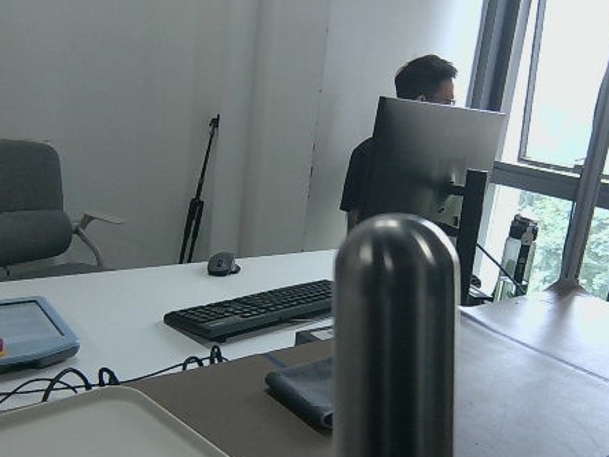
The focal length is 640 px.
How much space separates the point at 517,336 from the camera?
102.9 cm

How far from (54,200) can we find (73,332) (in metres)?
1.61

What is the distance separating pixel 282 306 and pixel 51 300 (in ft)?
1.43

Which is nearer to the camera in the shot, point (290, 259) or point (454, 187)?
point (454, 187)

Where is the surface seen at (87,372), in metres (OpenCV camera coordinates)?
(-0.326, 0.217, 0.972)

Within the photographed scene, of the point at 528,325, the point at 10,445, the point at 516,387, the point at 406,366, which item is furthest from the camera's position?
the point at 528,325

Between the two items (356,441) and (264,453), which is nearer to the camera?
(356,441)

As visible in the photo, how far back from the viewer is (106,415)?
65.9 centimetres

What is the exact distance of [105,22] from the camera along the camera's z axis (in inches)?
103.01

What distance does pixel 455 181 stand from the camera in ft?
4.26

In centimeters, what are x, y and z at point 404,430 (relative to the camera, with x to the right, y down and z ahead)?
(1.5, 3.0, 9.4)

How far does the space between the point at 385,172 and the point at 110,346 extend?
544mm

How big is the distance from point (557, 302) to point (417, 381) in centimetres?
126.5

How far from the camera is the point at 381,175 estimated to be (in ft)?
3.58

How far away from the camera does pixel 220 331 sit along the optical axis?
1.14 m

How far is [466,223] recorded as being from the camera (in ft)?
4.12

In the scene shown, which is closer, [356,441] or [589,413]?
[356,441]

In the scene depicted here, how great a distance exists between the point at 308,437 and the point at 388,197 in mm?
557

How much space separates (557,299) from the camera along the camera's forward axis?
49.81 inches

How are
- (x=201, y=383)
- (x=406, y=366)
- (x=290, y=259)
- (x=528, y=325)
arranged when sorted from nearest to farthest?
(x=406, y=366) → (x=201, y=383) → (x=528, y=325) → (x=290, y=259)

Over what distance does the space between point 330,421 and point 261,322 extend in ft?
1.77

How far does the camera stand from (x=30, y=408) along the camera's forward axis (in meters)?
0.64

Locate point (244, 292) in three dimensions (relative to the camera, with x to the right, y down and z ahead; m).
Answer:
(-0.133, 0.141, 1.416)
